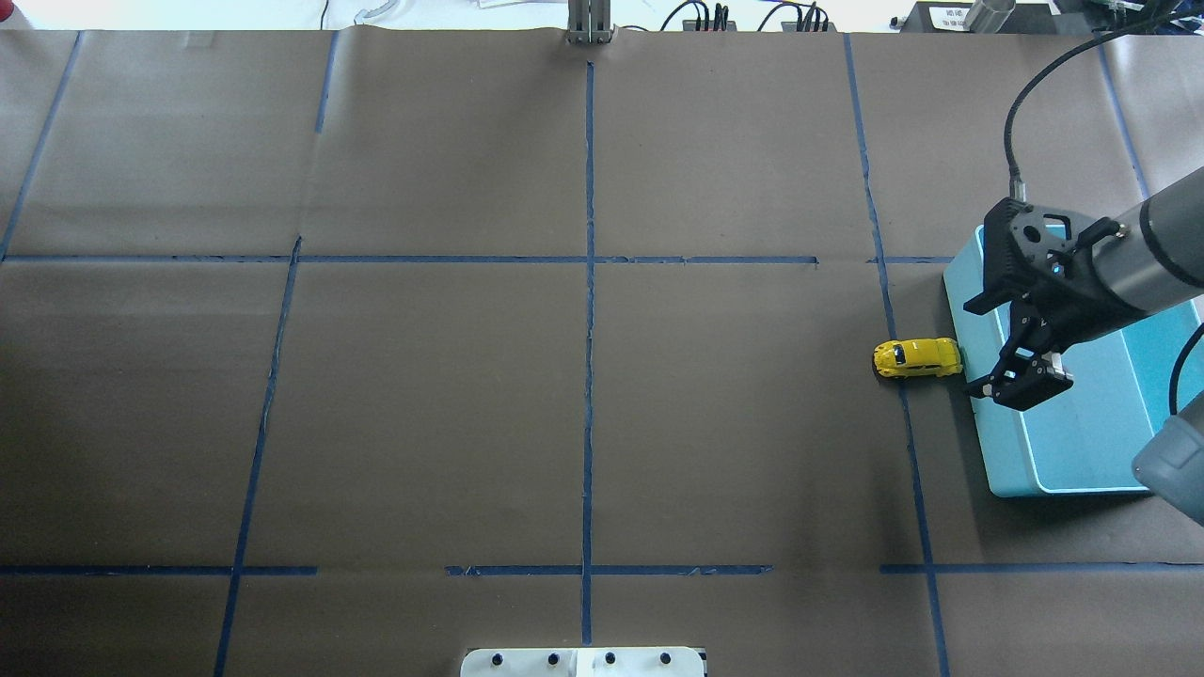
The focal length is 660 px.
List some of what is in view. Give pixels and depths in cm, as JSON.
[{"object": "yellow beetle toy car", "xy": [903, 357], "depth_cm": 81.1}, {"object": "aluminium frame post", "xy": [588, 21], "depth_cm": 99.3}]
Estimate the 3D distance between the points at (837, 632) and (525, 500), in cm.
38.3
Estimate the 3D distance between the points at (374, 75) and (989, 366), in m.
0.939
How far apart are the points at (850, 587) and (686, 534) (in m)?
0.196
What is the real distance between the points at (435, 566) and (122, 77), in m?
0.885
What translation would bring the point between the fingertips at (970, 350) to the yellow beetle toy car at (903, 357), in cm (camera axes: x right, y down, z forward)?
0.8, 1.2, 16.2
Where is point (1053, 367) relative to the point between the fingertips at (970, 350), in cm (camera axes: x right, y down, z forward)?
0.1, 1.1, -11.9
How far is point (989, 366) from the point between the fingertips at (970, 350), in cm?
16.6
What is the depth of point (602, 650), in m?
0.716
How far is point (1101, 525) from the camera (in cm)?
78.6
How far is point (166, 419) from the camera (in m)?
0.816
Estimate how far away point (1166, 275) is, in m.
0.444
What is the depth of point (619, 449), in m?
0.804
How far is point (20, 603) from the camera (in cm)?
73.3
